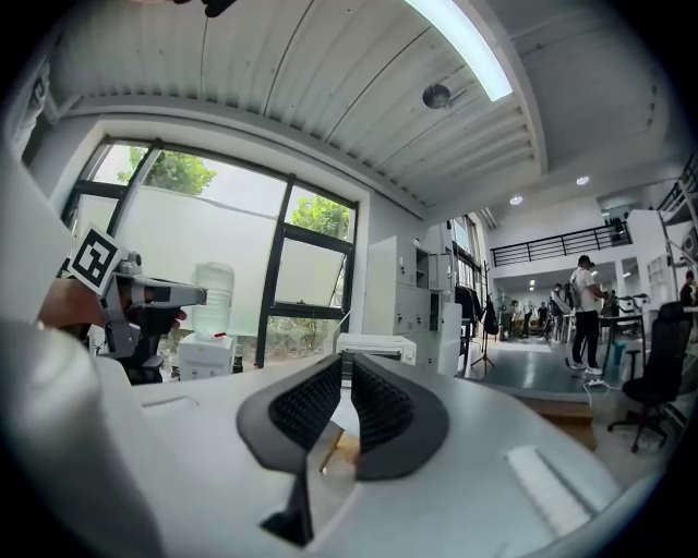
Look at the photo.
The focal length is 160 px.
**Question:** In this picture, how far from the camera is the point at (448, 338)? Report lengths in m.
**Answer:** 1.699 meters

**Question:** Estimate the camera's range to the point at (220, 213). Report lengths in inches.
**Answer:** 52.3 inches

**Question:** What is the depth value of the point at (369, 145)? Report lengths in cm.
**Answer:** 153.0 centimeters

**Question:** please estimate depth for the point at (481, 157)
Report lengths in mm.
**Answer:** 1310 millimeters

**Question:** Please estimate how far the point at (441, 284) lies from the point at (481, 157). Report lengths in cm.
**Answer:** 154.6 centimeters

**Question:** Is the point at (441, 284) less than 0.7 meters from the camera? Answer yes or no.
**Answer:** no

